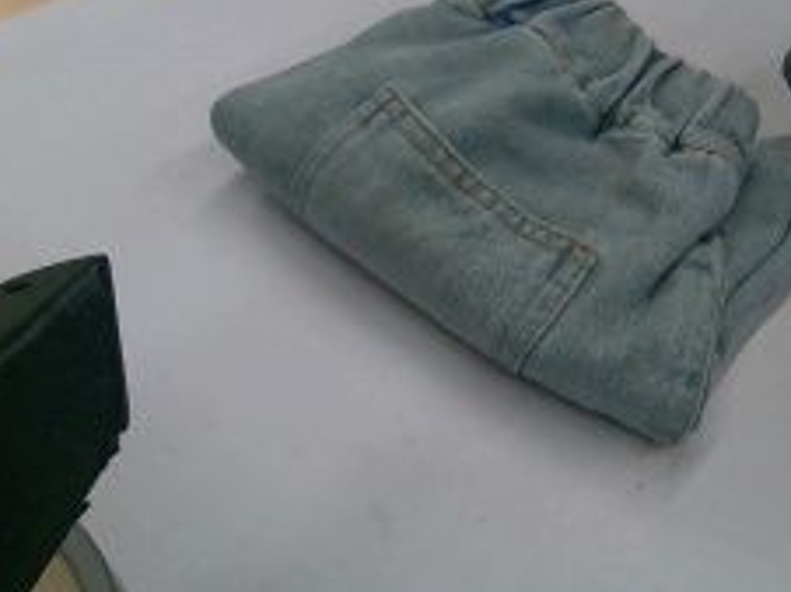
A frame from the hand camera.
Query: Set the gripper width for the denim near (537, 173): how wide is it? Answer in a sentence.
Result: My estimate is 18.1cm.
Query: From this vantage point, how far off is the denim near (537, 173)? Tell me briefly.
Result: Depth: 26.6cm.
